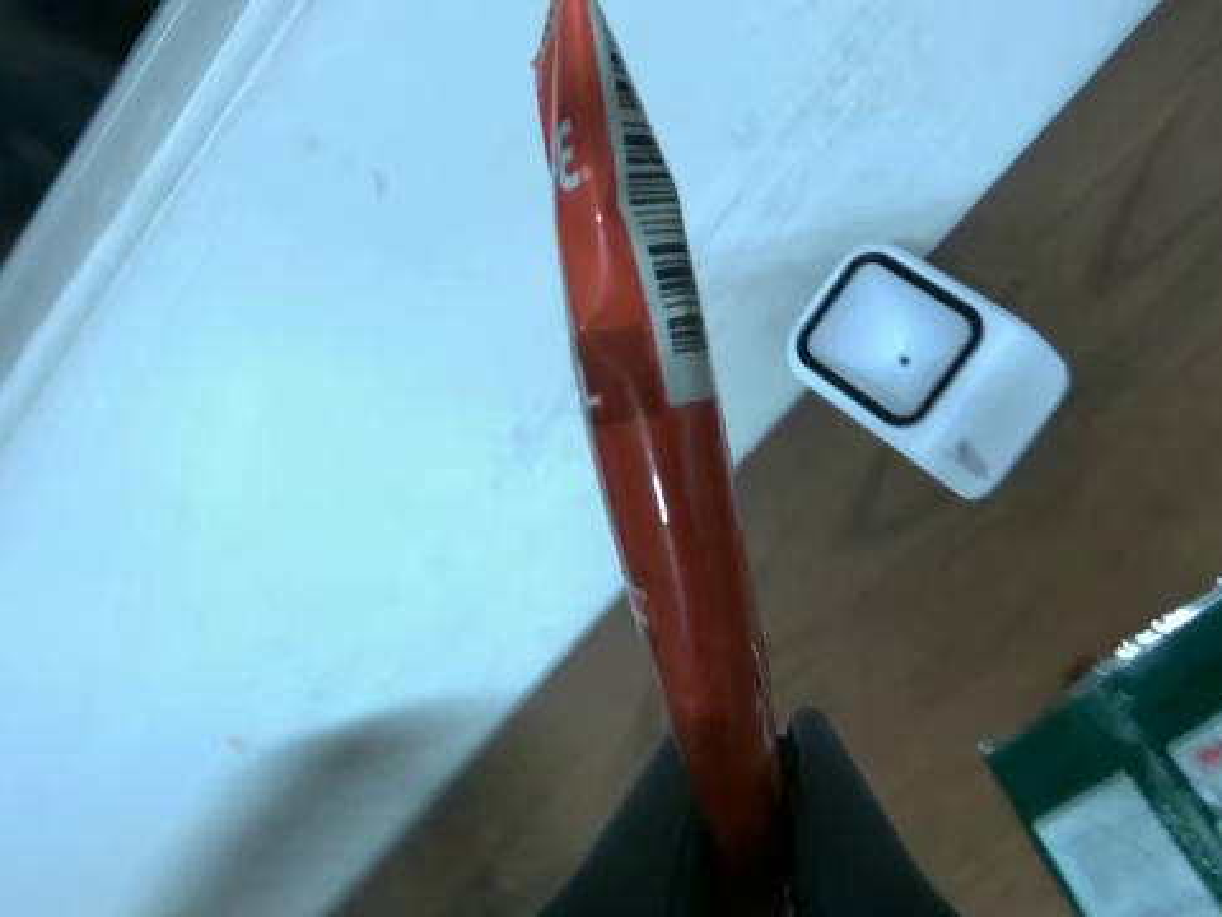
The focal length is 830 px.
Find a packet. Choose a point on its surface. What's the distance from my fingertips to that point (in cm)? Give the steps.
Where the fingertips would meet: at (727, 753), depth ≈ 9.5 cm
Packet: at (619, 227), depth ≈ 6.7 cm
Forward = object depth − fingertip depth = 6.7 − 9.5 = -2.8 cm
Right of the fingertips ≈ -0.8 cm
Down from the fingertips ≈ -5.3 cm
Distance = √(forward² + right² + down²) = √((-2.8)² + (-0.8)² + (-5.3)²) = 6.0 cm
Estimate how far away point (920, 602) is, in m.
0.457
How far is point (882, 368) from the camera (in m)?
0.435
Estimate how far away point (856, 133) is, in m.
0.459
